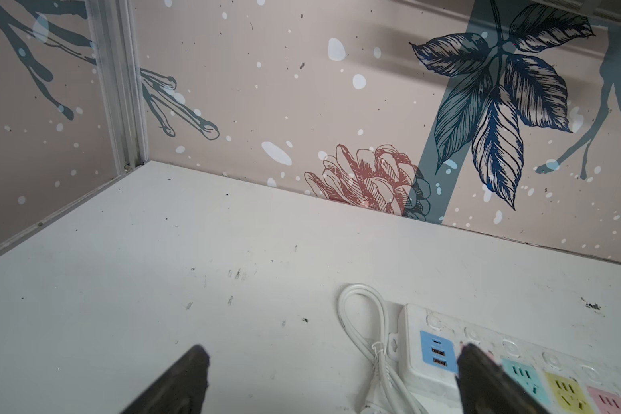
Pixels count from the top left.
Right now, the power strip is 341 mm from the gripper tips.
